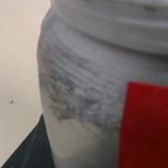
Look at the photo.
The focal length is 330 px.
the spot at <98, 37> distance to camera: 5.4 centimetres
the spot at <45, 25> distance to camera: 6.2 centimetres
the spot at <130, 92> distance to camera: 5.3 centimetres
